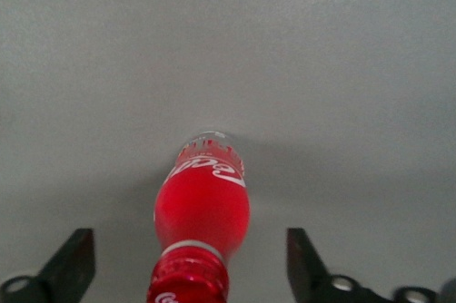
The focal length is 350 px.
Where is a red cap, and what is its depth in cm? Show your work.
Position in the image: (189, 286)
Opposite edges: (149, 289), (227, 289)
Span in pixels = 227 − 149 = 78 px
True span ≈ 2.7 cm
Distance = focal length × true span / span in pixels = 350 × 2.7 / 78 = 12.1 cm
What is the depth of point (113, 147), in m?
0.29
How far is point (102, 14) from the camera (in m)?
0.28
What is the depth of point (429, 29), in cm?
27.2
